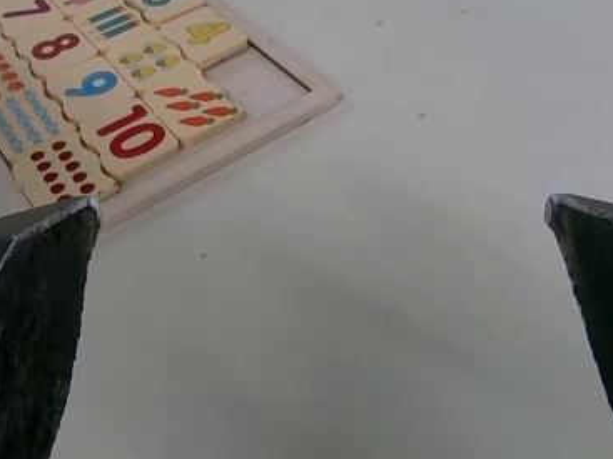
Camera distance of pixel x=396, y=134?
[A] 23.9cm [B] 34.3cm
A
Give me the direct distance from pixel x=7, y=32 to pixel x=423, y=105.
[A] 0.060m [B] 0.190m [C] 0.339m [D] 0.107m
B
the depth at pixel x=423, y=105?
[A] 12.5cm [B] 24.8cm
B
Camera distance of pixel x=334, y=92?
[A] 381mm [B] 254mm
B
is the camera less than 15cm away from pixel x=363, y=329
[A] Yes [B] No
B
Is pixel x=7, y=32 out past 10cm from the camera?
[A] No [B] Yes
B
